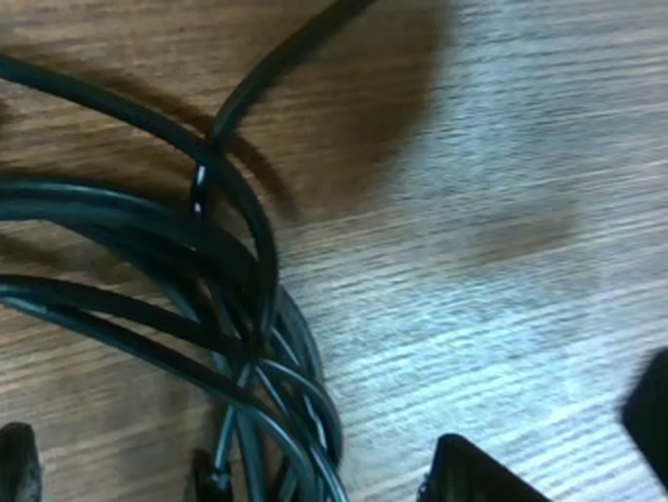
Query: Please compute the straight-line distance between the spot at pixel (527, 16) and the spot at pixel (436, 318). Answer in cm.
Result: 6.8
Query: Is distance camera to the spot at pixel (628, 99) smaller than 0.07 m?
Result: no
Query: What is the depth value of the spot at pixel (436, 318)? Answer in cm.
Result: 14.9
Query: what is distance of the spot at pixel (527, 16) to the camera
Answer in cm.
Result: 13.8
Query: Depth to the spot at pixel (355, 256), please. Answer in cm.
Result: 13.4
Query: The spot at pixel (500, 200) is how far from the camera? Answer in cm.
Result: 14.8
